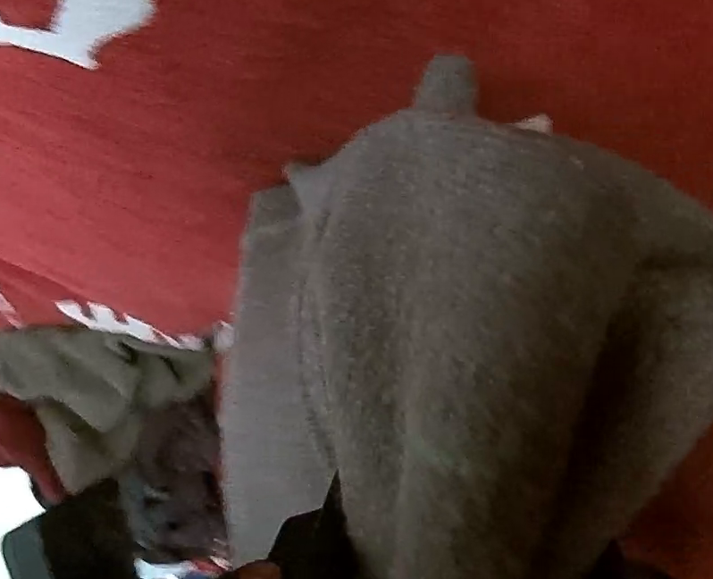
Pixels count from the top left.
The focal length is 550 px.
Q1. So how far away from us is point (578, 492) in this picture?
A1. Approximately 8.7 cm

Q2. What's the camera's distance to point (582, 263)?
A2. Approximately 8.6 cm

Q3. How far is point (285, 237) from me, looking through this camera?
A3. Approximately 26.0 cm

Q4. How much more distant from the viewpoint is point (188, 515) than point (153, 137)?
A4. Approximately 80.3 cm

Q5. Say the depth of point (152, 107).
A5. Approximately 20.1 cm

Q6. How far are point (578, 492) and point (582, 263) from each other?
A6. Approximately 4.1 cm

Q7. Can you measure point (213, 168) to point (152, 107)?
A7. Approximately 5.9 cm

Q8. Please report the distance between the lens and point (213, 168).
A8. Approximately 25.6 cm

